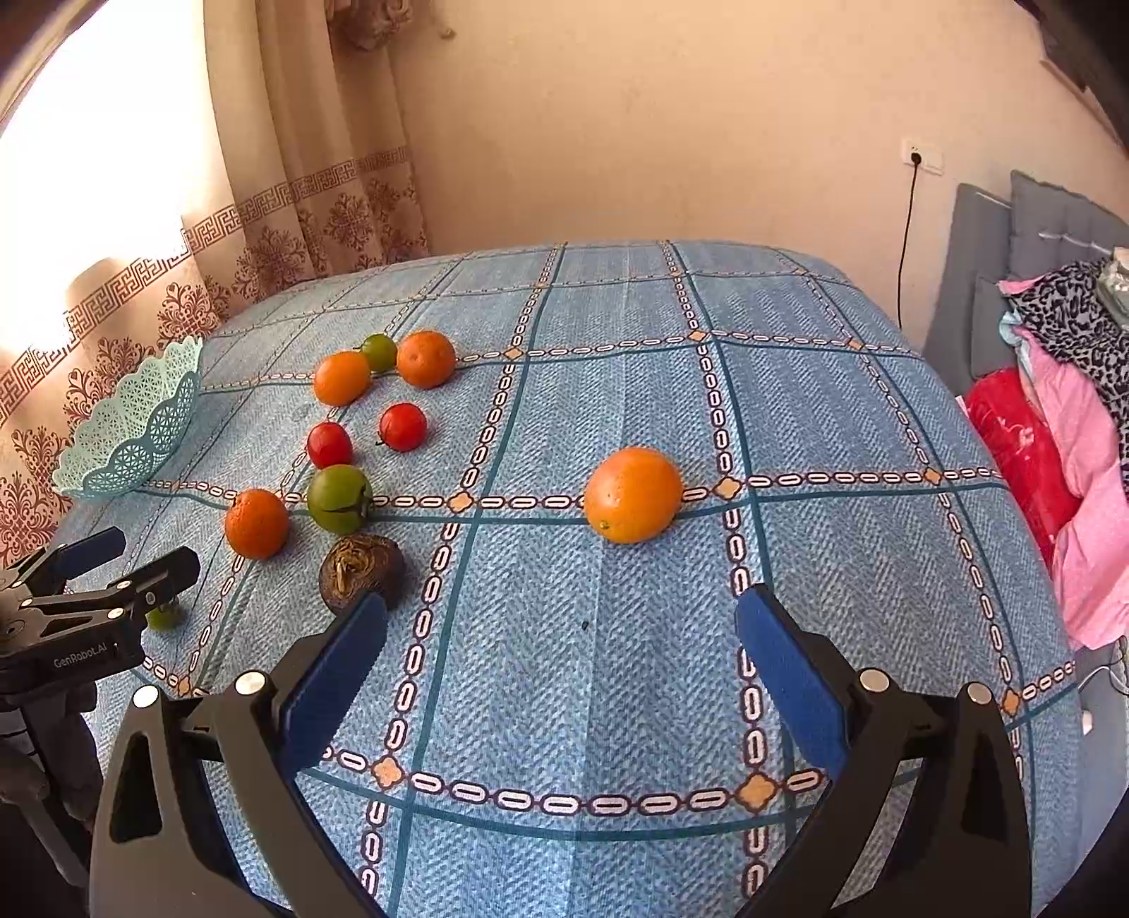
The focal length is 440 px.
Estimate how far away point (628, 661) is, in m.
0.143
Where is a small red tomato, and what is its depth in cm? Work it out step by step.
Position in the image: (401, 425)
Edges: (402, 402), (402, 451)
Span in pixels = 451 - 402 = 49 px
Physical span: about 2.7 cm
Depth = focal length * physical span / span in pixels = 440 * 2.7 / 49 = 24.2 cm
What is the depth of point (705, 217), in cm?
102.7
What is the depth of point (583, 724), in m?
0.128
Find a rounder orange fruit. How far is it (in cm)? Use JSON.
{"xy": [425, 355], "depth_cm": 26.3}
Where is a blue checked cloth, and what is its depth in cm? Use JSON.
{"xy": [562, 734], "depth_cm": 12.7}
